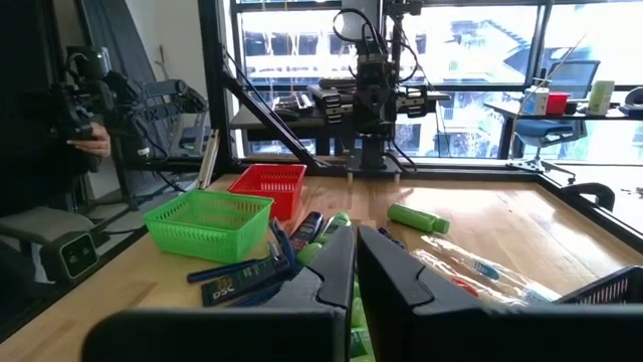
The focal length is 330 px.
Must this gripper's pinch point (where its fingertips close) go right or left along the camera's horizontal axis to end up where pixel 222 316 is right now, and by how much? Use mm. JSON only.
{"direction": "left", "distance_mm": 22}

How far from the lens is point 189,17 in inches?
129.72

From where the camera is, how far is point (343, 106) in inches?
23.00

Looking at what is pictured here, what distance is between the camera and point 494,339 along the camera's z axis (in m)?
0.04

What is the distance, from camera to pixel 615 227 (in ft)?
1.64

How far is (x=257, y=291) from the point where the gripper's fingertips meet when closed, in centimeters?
29.0

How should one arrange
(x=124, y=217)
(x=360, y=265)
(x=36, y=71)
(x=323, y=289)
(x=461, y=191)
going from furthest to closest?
1. (x=124, y=217)
2. (x=36, y=71)
3. (x=461, y=191)
4. (x=360, y=265)
5. (x=323, y=289)

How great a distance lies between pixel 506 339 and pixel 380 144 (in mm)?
720

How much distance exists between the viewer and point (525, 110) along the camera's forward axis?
2.22m

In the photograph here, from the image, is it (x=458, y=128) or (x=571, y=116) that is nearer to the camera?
(x=571, y=116)

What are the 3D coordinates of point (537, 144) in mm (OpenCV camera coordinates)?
(2044, -353, 3175)

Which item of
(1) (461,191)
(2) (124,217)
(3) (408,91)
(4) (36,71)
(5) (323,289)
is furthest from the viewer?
(2) (124,217)

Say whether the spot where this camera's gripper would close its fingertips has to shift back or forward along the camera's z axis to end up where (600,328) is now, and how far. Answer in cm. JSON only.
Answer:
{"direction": "back", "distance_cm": 7.5}

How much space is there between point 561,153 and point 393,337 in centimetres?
402.4

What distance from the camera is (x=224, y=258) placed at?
1.388 ft

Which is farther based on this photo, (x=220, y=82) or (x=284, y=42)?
(x=284, y=42)

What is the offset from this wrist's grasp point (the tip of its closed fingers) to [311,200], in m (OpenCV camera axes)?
(-0.043, 0.021, 0.524)

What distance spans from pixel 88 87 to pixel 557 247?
88.0cm

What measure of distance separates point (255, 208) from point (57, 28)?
8.747ft

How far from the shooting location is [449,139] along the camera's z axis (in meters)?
3.57

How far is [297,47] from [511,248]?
3.44 metres

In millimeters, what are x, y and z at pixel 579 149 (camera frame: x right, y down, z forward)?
(2539, -313, 3271)

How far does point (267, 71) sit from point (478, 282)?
3596 mm

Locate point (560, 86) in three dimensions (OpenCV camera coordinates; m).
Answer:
(2.262, -0.911, 3.155)

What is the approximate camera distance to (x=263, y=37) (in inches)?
138.16

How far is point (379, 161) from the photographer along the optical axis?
752 millimetres
